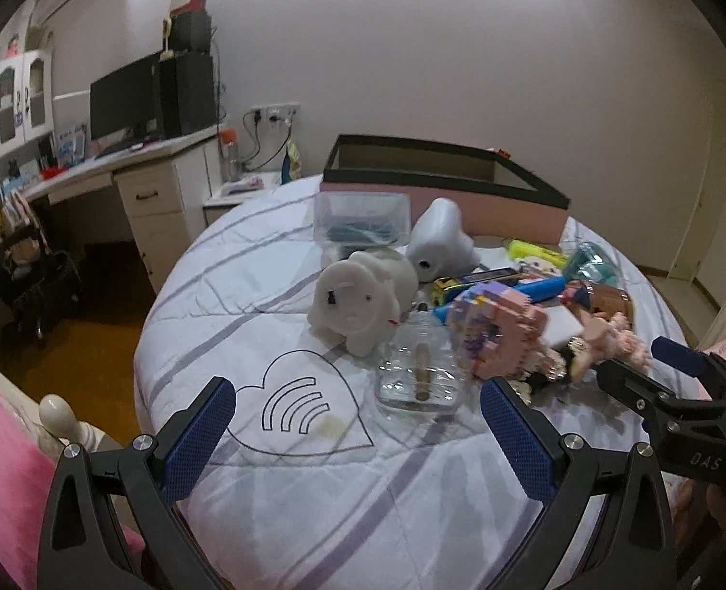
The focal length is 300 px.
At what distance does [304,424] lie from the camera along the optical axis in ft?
0.404

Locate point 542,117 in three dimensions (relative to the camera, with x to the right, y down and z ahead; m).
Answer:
(0.960, -0.937, 1.147)

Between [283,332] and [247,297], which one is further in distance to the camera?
[247,297]

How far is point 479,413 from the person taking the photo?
0.430ft

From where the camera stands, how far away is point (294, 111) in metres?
1.156

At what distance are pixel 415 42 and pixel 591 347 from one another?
143.1 cm

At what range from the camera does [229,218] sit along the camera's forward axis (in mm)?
293

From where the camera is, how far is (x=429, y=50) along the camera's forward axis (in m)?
0.976

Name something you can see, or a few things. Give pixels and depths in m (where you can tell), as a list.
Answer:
- pink brick model (497, 333): 0.136 m
- monitor (123, 102)
- round bed (315, 506): 0.094 m
- clear glass bottle (418, 376)
- clear plastic tub (363, 215)

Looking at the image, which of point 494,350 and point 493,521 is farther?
point 494,350

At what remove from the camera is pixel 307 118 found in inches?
46.53

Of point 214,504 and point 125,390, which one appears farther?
point 125,390

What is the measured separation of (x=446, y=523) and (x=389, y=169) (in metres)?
0.470

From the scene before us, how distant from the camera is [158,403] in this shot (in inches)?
4.81

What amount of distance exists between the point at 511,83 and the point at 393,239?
1520 millimetres

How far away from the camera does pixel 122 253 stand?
1.525 meters

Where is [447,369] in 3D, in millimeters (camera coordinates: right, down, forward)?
(45, 40, 151)

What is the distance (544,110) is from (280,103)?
134.8 cm
